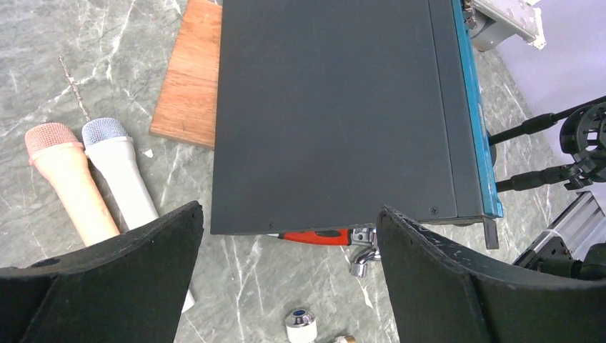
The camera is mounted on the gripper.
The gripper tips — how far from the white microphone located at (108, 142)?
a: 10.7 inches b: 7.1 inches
a

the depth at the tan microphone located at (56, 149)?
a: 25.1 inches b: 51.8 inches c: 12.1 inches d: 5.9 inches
c

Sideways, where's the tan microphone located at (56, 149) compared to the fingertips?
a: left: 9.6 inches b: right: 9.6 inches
a

